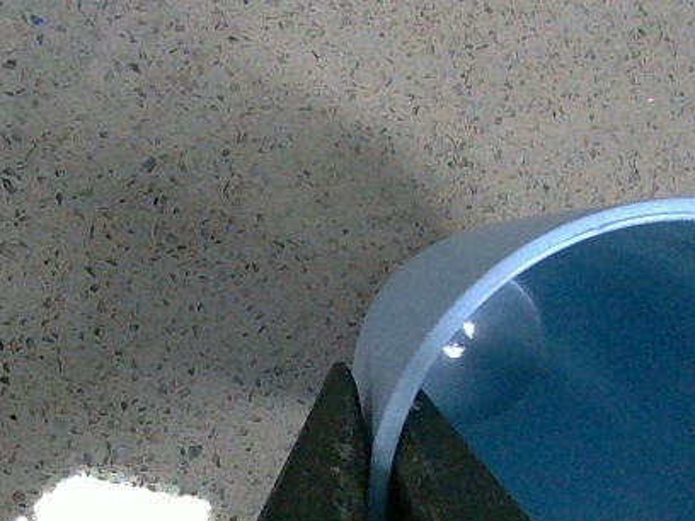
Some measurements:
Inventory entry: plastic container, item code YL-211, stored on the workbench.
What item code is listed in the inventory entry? The item code listed is YL-211.
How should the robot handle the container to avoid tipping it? Grip the rim gently and lift it slowly, keeping it level.
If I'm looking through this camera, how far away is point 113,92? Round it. around 0.17 m
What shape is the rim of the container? The visible part of the rim is curved and rounded.
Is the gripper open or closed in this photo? The gripper is nearly closed, with its dark fingers on either side of a thin rim.
